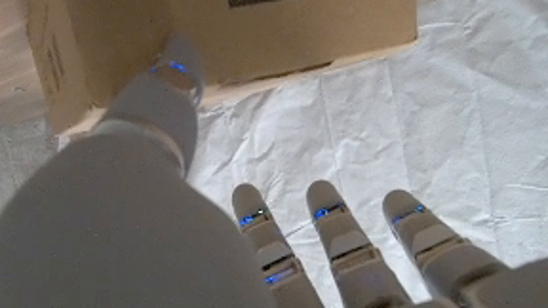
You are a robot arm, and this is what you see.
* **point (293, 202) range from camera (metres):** 0.89
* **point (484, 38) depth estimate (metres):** 0.73
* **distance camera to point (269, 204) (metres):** 0.91
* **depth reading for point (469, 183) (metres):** 0.77
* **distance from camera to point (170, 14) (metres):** 0.13
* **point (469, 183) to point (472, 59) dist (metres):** 0.18
